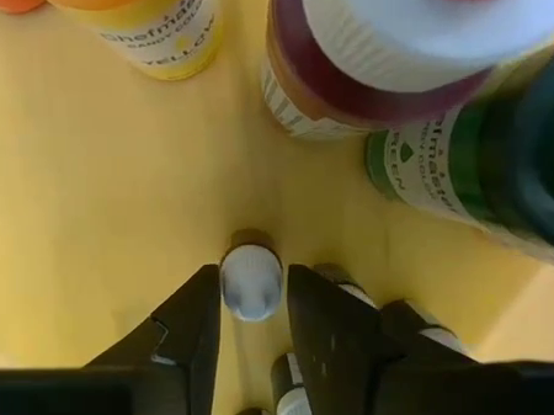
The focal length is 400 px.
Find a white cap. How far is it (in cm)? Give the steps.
Position in the image: (251, 269)
Endpoints: (251, 245), (251, 320)
Apparent size = 320 - 245 = 75 px
True size: about 1.9 cm
Depth = focal length * true size / apparent size = 400 * 1.9 / 75 = 10.1 cm
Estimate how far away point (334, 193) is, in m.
0.135
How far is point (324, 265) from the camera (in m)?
0.139
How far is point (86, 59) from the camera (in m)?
0.133
